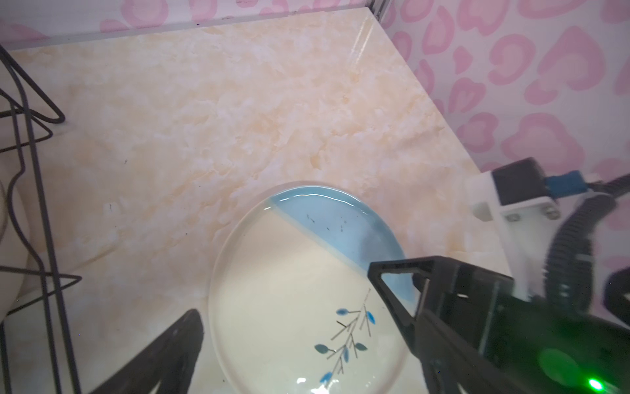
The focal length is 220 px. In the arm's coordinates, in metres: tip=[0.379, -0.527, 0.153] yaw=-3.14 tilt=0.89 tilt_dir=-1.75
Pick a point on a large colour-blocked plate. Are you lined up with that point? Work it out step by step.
Large colour-blocked plate: pixel (305, 331)
Going straight down, the gripper lands at: (273, 309)
Offset right in the image ≈ 0.031 m
Offset up in the image ≈ -0.019 m
Image right, in the arm's axes = (cos(yaw), sin(yaw)) = (cos(-3.14), sin(-3.14)) = (-1.000, -0.002)
Image up, in the arm's axes = (-sin(yaw), cos(yaw)) = (0.002, -1.000)
Move = offset right × image right + offset up × image up = 0.031 × (-1.000, -0.002) + (-0.019) × (0.002, -1.000) = (-0.031, 0.019) m
Target = tip + move = (0.379, -0.527) + (-0.031, 0.019) = (0.348, -0.508) m
Distance to move = √((-0.031)² + 0.019²) = 0.036 m
Lined up (within 0.02 m)? 0.036 ≥ 0.02, so no
